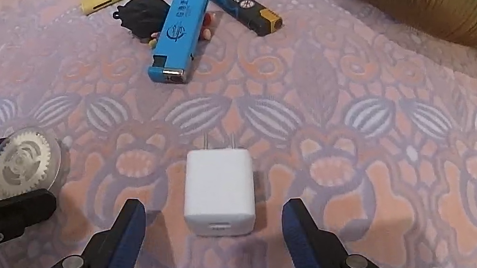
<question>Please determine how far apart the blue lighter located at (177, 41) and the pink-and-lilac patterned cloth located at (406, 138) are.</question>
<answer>Just about 5.8in.</answer>
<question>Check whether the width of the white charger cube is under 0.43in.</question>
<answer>no</answer>
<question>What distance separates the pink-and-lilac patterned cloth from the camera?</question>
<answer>Somewhere near 5.3in.</answer>
